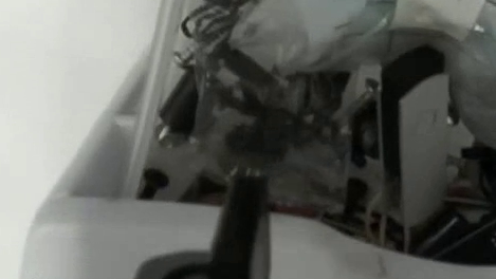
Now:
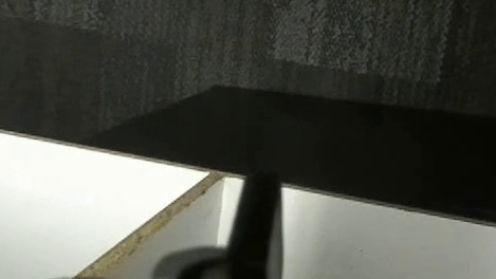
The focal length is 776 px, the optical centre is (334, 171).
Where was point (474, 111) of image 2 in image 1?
out of view
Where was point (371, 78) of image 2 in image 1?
out of view
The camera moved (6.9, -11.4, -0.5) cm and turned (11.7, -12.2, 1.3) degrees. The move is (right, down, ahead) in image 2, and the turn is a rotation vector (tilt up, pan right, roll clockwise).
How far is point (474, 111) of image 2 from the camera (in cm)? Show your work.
In image 1: out of view, so can't triangulate
Depth by eye ~ 109.3 cm
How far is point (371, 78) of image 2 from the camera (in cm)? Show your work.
In image 1: out of view, so can't triangulate
Depth by eye ~ 110.4 cm
